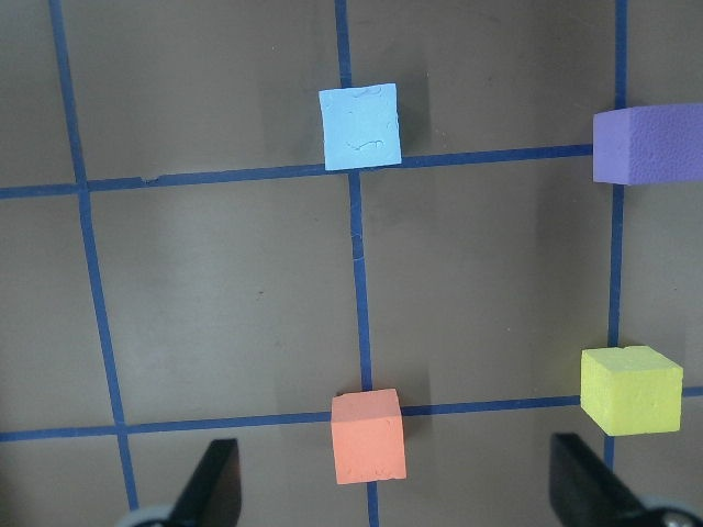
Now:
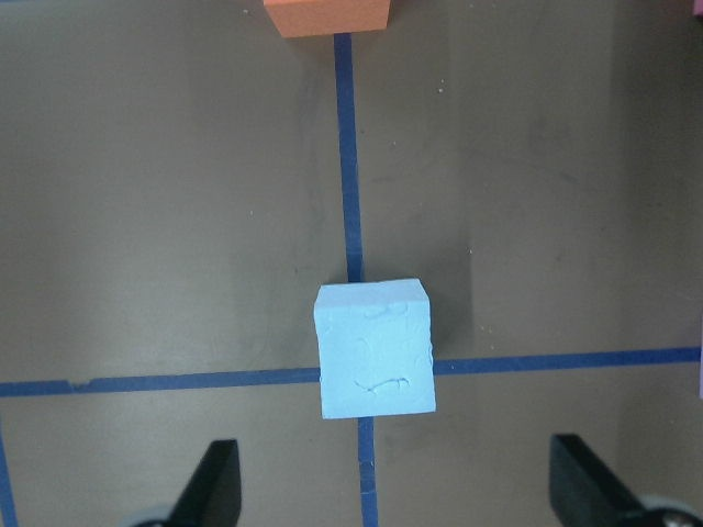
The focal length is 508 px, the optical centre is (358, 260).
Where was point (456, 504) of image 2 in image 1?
[422, 267]
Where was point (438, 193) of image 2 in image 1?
[404, 32]
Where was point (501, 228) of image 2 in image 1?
[449, 57]
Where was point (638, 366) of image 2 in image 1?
[549, 159]
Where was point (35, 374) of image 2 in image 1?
[118, 173]
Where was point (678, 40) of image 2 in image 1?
out of view
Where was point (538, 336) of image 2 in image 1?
[477, 137]
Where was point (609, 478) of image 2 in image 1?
on the gripper
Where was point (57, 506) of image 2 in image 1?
[133, 275]
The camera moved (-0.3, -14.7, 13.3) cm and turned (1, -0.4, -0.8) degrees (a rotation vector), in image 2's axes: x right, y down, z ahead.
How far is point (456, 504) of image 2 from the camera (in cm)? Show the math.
Same point in image 1: (422, 267)
Lens distortion: small
With the camera's turn undone = (422, 267) rotated by (-1, 0.4, 0.8) degrees = (425, 277)
Disparity in y = 277 - 504 = -227 px
Pixels from centre = 277 - 260 = 17 px
Depth = (focal length · move down - pixels from centre · move ahead) / disparity = (508 · (-14.7) - 17 · 13.3) / (-227) = (-7467.6 - 226.1) / (-227) = -7693.7 / (-227) = 33.9 cm
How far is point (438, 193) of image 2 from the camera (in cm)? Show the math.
Same point in image 1: (404, 32)
Lens distortion: small
With the camera's turn undone = (404, 32) rotated by (-1, 0.4, 0.8) degrees = (410, 43)
Disparity in y = 43 - 193 = -150 px
Pixels from centre = 43 - 260 = -217 px
Depth = (focal length · move down - pixels from centre · move ahead) / disparity = (508 · (-14.7) - (-217) · 13.3) / (-150) = (-7467.6 - (-2886.1)) / (-150) = -4581.5 / (-150) = 30.5 cm
